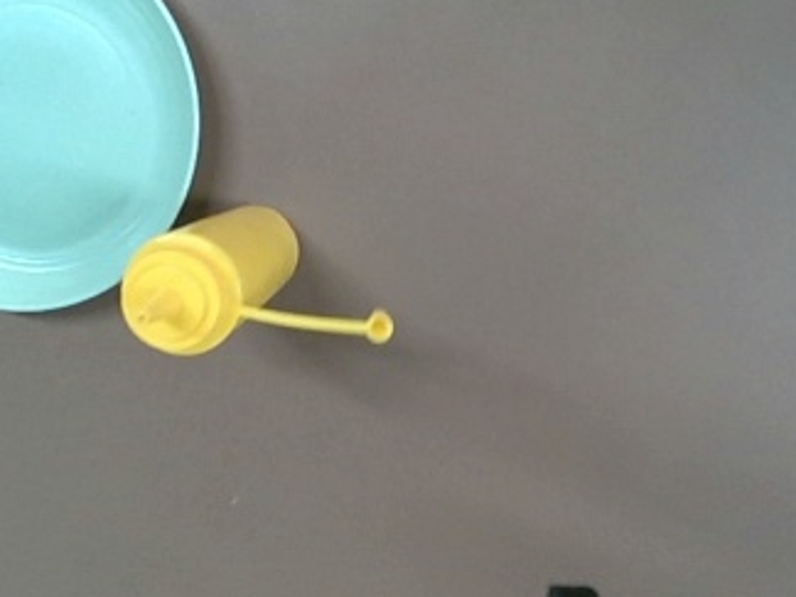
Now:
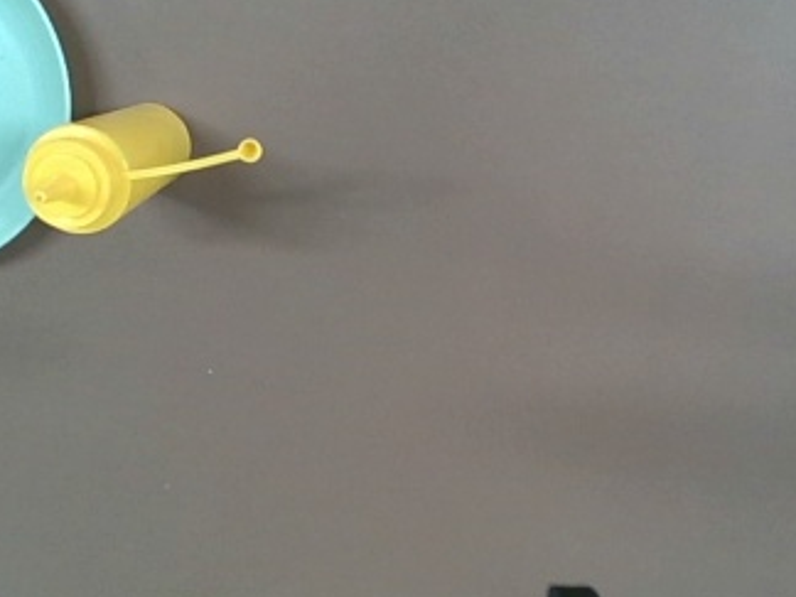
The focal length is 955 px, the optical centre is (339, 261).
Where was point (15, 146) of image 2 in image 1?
[116, 205]
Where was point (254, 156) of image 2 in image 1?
[382, 334]
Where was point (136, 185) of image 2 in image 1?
[244, 322]
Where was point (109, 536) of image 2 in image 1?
out of view
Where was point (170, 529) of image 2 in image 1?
out of view
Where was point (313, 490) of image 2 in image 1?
out of view
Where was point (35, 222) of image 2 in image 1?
[108, 287]
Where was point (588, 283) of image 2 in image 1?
[665, 542]
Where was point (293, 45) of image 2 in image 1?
[438, 197]
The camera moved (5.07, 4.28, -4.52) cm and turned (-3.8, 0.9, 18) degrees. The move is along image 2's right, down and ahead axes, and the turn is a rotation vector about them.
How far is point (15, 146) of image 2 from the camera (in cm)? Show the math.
In image 1: (116, 205)
Lens distortion: small
Without the rotation = (116, 205) rotated by (3.8, -0.9, -18) degrees = (83, 217)
Parallax in y = 217 - 146 = 71 px
Pixels from centre = 217 - 261 = -44 px
Depth = (focal length * move down - pixels from centre * move ahead) / parallax = (955 * 4.28 - (-44) * (-4.52)) / 71 = (4087.4 - 198.88) / 71 = 3888.52 / 71 = 54.8 cm
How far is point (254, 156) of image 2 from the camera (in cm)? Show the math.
In image 1: (382, 334)
Lens distortion: small
Without the rotation = (382, 334) rotated by (3.8, -0.9, -18) degrees = (378, 257)
Parallax in x = 378 - 254 = 124 px
Pixels from centre = 378 - 339 = 39 px
Depth = (focal length * move right - pixels from centre * move ahead) / parallax = (955 * 5.07 - 39 * (-4.52)) / 124 = (4841.85 - (-176.28)) / 124 = 5018.13 / 124 = 40.5 cm
